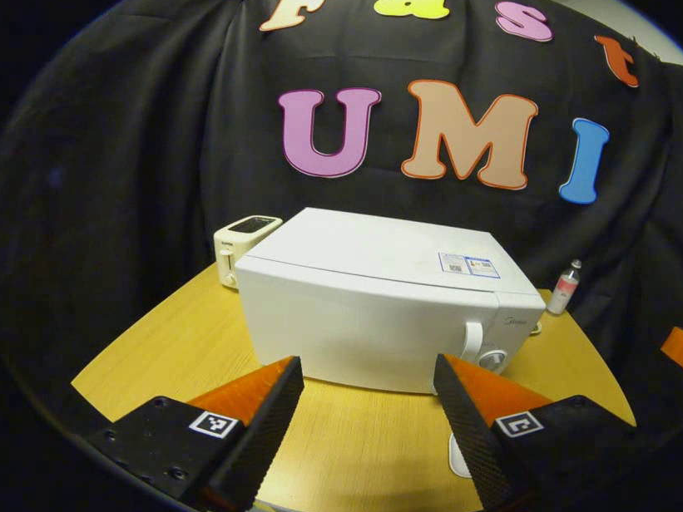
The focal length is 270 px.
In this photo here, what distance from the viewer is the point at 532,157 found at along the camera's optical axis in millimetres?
536

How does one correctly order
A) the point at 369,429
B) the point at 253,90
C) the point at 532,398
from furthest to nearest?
1. the point at 253,90
2. the point at 369,429
3. the point at 532,398

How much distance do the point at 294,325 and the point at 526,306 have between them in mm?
292

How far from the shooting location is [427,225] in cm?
48.3

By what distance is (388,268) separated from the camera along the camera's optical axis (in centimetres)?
32.0

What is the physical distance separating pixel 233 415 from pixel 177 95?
40.12 inches

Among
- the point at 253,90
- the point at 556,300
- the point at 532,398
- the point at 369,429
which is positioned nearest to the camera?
the point at 532,398

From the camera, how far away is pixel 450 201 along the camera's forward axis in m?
0.66

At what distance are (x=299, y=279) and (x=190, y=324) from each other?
0.40m

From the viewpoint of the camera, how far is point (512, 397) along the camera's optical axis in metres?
0.08

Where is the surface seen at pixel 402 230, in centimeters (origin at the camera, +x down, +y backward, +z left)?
(-5.0, -44.9, -10.5)

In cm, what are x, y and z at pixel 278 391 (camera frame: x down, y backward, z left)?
(7.1, -10.6, 3.1)

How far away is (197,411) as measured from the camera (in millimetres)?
73

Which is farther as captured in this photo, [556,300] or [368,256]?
[556,300]

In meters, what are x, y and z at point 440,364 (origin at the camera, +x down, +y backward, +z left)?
(0.076, -0.141, -0.058)

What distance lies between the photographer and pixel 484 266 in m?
0.34

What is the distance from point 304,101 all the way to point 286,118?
0.08 metres

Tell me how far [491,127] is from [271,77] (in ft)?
2.29

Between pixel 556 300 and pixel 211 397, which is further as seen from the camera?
pixel 556 300

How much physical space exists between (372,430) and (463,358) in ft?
0.63

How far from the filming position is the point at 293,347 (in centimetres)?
36.2

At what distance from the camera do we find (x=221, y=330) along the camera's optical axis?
1.703 feet

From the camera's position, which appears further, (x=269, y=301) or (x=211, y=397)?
(x=269, y=301)
